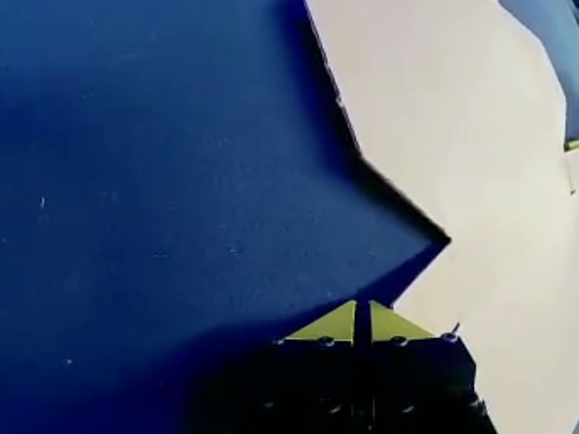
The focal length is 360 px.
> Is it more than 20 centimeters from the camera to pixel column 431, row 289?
No
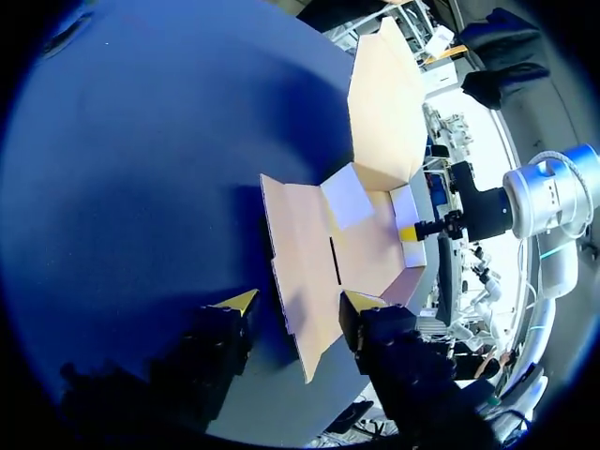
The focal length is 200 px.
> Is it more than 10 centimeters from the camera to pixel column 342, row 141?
Yes
